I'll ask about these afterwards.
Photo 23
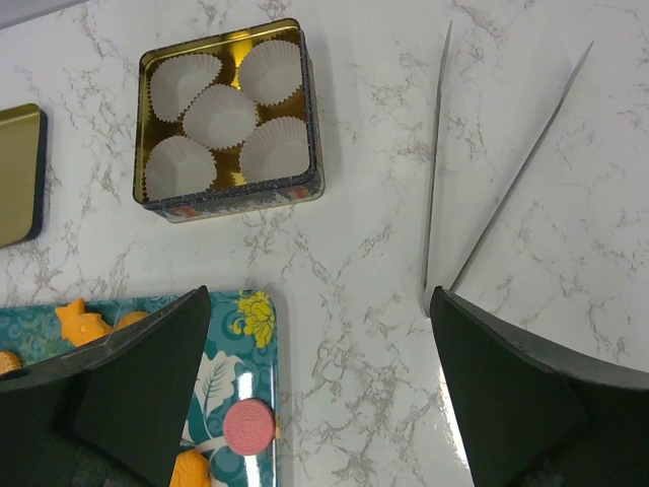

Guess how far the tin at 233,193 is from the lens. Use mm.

347 millimetres

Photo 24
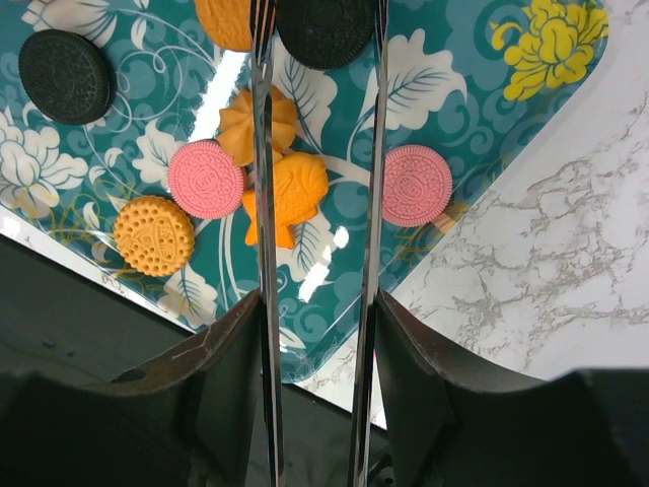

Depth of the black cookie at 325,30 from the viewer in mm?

185 millimetres

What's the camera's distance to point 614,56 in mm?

195 millimetres

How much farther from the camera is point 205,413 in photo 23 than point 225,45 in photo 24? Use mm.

149 millimetres

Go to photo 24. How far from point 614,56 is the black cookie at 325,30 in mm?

144 millimetres

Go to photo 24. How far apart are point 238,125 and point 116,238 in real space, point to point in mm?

104 millimetres

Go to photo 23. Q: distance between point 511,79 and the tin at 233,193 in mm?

283 millimetres

